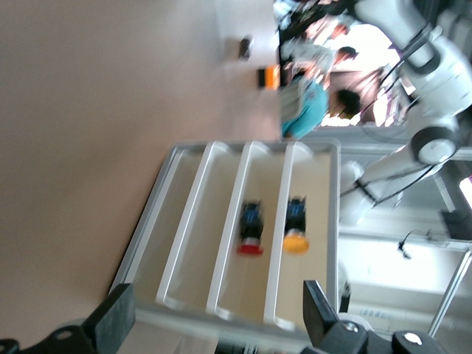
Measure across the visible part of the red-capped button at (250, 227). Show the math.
Physical span: about 8.0 cm
Edges: (250, 254), (251, 201)
Span in the image = sqrt((251 - 250)^2 + (254 - 201)^2) = 53 px
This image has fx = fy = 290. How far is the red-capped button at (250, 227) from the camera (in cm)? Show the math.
Depth = focal length * physical span / span in the image = 290 * 8.0 / 53 = 43.8 cm
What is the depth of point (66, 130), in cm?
31.4
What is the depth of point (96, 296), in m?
0.364
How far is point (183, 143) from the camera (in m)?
0.510
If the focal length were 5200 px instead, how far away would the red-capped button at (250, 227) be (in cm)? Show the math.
Depth = focal length * physical span / span in the image = 5200 * 8.0 / 53 = 784.9 cm
